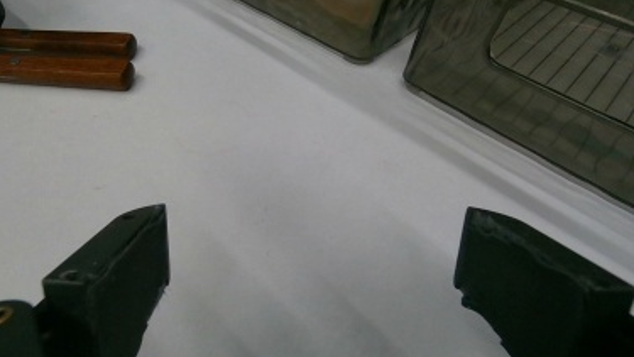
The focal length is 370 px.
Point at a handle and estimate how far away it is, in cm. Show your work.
Location: (58, 71)
Edge pixels: (37, 84), (39, 57)
Size in the image = sqrt((39 - 37)^2 + (84 - 57)^2) = 27 px
Physical size ≈ 1.4 cm
Depth = focal length * physical size / size in the image = 370 * 1.4 / 27 = 19.2 cm
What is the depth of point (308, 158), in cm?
16.7
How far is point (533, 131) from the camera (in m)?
0.163
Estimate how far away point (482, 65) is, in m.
0.163
